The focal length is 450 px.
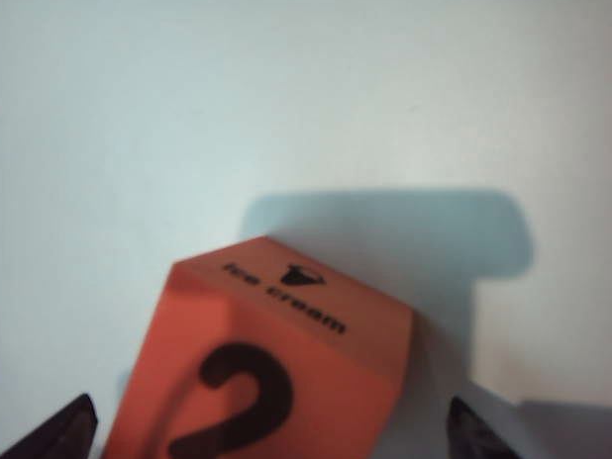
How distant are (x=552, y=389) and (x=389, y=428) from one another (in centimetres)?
4.6

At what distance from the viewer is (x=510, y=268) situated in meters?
0.12

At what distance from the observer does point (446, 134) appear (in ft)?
0.41

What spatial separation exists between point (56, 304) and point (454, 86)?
152mm

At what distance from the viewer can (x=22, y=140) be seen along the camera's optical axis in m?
0.16

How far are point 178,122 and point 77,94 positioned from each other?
0.04 meters

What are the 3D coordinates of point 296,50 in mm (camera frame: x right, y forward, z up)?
(-3, 136, 54)

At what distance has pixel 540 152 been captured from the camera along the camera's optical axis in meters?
0.12

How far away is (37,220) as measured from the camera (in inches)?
6.47

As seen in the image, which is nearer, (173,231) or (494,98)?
(494,98)

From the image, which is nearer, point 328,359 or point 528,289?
point 328,359

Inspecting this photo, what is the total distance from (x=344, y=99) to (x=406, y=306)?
0.208 ft

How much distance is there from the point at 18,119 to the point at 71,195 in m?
0.04

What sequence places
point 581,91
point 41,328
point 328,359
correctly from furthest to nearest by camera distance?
point 41,328, point 581,91, point 328,359

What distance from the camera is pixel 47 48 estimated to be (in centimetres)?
15.9

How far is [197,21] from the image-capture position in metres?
0.14

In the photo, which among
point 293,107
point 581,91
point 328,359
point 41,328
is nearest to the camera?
point 328,359

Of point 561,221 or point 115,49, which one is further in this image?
point 115,49

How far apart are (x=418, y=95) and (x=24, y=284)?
153 mm

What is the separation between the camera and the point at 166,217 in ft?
0.49

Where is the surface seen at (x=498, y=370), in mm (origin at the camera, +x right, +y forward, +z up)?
(54, 125, -39)

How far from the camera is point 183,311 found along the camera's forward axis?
89mm

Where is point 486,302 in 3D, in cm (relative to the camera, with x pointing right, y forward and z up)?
(5.0, 12.5, -2.0)
